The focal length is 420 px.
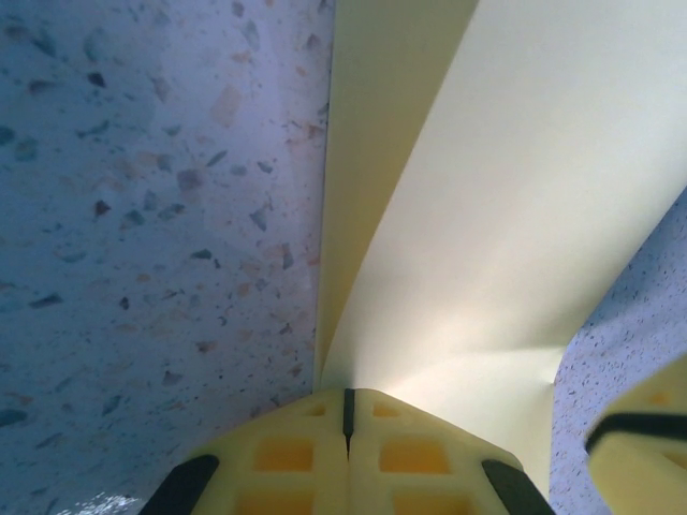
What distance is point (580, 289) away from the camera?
0.461ft

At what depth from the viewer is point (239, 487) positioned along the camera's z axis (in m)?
0.058

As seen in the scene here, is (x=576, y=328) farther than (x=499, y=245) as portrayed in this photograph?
Yes

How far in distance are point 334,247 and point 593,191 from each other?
0.288 ft

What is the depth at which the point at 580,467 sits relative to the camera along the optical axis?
0.218 m

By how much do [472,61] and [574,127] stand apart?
0.042m

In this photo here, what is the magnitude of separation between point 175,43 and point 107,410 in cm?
5.4

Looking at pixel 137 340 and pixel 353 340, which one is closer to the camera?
pixel 137 340

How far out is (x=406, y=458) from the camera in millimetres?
72

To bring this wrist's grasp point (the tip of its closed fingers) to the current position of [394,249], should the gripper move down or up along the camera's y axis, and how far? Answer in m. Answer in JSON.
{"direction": "up", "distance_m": 0.036}

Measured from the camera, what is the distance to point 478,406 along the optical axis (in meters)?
0.129

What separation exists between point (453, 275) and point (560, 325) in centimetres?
6.9

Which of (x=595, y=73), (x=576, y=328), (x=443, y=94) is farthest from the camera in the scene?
(x=576, y=328)

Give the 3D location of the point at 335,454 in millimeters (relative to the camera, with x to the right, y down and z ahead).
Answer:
(-1, 30, 64)

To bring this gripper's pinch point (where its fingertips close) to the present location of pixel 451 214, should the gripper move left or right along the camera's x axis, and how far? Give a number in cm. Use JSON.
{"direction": "right", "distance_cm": 2.2}

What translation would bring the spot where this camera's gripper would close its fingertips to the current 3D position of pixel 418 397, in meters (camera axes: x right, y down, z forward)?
(0.018, 0.003, 0.016)

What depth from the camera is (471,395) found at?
124mm

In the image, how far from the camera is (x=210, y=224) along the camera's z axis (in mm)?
63

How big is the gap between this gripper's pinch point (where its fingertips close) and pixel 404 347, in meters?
0.019

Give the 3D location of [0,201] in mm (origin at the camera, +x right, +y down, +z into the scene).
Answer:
(-40, -6, 48)

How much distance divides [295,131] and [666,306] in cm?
22.0

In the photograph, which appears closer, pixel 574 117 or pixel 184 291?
pixel 184 291

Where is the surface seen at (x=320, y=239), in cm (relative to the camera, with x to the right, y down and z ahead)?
(-0.4, -0.3, 7.5)

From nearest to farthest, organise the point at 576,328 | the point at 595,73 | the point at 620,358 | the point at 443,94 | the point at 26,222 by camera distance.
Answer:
1. the point at 26,222
2. the point at 443,94
3. the point at 595,73
4. the point at 576,328
5. the point at 620,358

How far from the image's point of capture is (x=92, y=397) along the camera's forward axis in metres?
0.062

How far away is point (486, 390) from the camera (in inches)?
5.06
